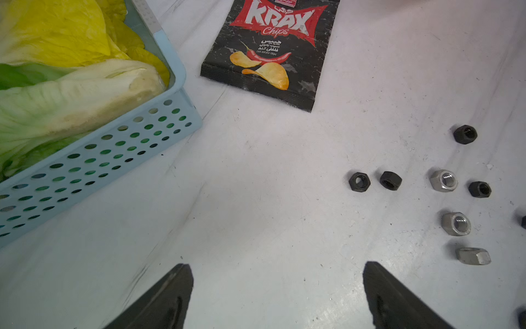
Input: If the gripper were to line up with the silver nut at (455, 223), would it shift left or right?
[A] left [B] right
Output: [B] right
Input: If the gripper were to line up with the light blue perforated basket at (52, 185), would it shift left or right?
[A] right [B] left
Output: [B] left
Input: If the gripper were to line up with the on-edge black nut at (389, 179), would it shift left or right?
[A] right [B] left
Output: [A] right
Input: lateral offset of the black chips bag at (265, 56) from the gripper fingers?
Output: 5 mm to the left
